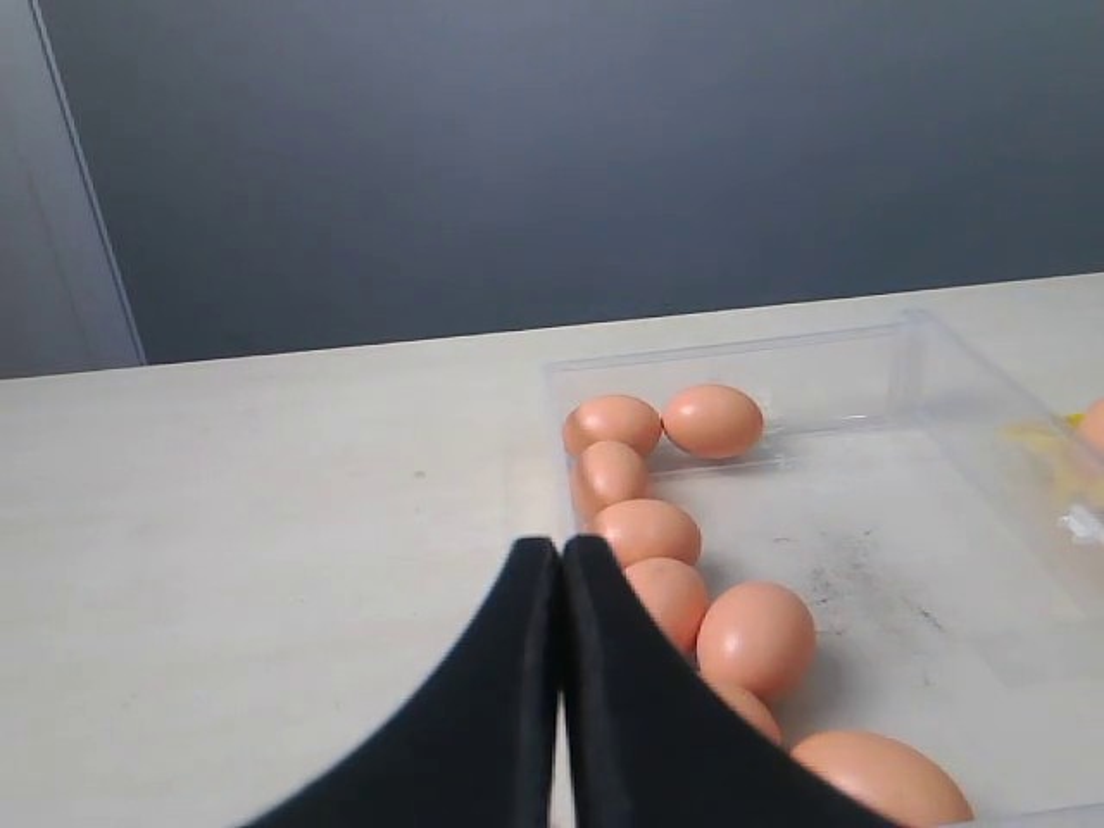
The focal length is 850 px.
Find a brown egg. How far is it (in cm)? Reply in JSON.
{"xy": [756, 639], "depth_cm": 32.4}
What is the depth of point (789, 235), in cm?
97.1
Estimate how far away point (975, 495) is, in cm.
46.6
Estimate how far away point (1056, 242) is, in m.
1.02
